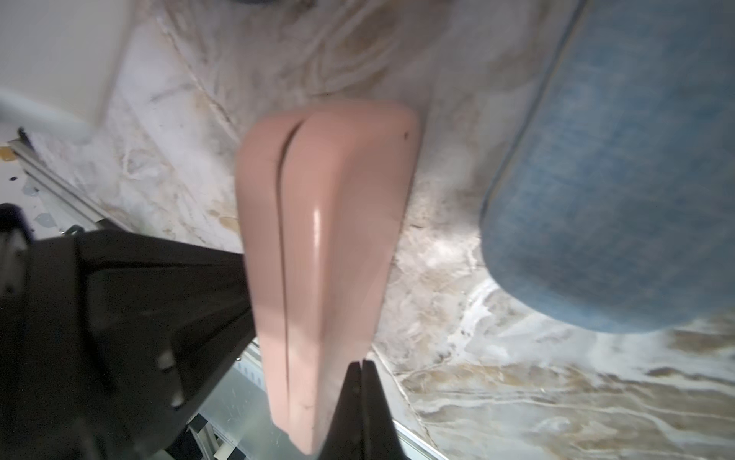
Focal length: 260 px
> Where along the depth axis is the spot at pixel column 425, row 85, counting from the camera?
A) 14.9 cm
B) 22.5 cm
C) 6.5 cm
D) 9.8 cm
D)
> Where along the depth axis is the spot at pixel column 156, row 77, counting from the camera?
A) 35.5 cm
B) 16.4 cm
B)
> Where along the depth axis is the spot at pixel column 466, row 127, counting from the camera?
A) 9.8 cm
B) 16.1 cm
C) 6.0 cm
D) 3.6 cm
A)
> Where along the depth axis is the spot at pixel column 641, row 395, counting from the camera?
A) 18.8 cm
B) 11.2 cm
B)
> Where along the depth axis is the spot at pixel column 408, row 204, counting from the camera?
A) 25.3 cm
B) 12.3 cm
B)
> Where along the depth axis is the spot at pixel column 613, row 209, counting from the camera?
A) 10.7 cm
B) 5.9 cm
B)
